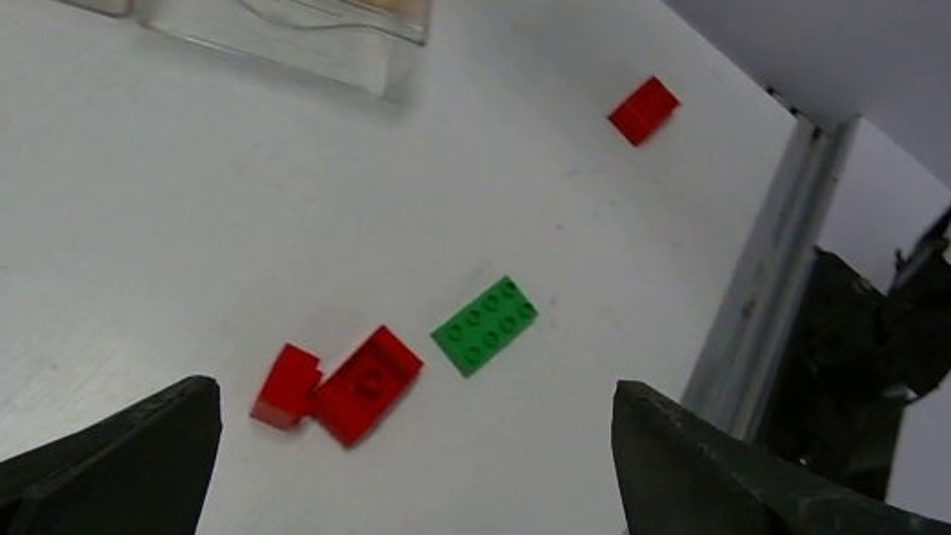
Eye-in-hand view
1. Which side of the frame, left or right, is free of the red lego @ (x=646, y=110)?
left
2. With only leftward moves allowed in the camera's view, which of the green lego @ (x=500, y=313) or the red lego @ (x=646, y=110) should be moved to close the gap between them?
the red lego
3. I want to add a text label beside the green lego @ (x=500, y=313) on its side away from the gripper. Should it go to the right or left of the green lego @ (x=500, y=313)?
right
